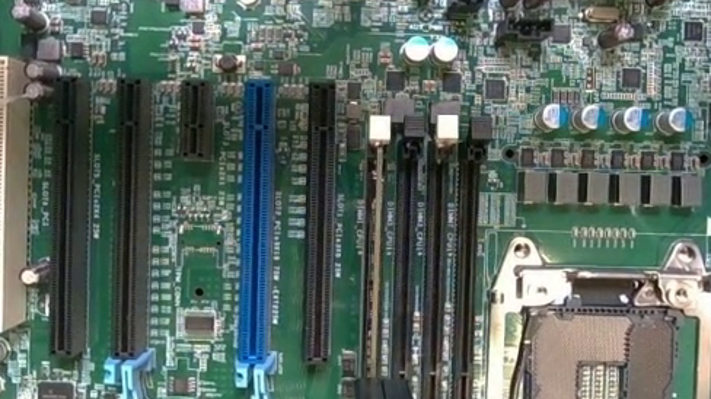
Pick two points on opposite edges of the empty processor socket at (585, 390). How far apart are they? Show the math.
Actual size ≈ 4.9 cm
Opposite edges: (525, 388), (670, 395)
Apparent size = √((670 − 525)² + (395 − 388)²) = 145 px
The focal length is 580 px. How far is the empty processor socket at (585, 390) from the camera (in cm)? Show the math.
Distance from the camera = focal length × actual size ÷ apparent size = 580 × 4.9 ÷ 145 = 19.6 cm
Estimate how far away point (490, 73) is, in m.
0.19
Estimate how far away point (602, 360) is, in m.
0.19
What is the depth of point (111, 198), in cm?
19.2
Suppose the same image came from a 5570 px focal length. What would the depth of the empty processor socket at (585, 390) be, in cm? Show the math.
Distance from the camera = focal length × actual size ÷ apparent size = 5570 × 4.9 ÷ 145 = 188.2 cm
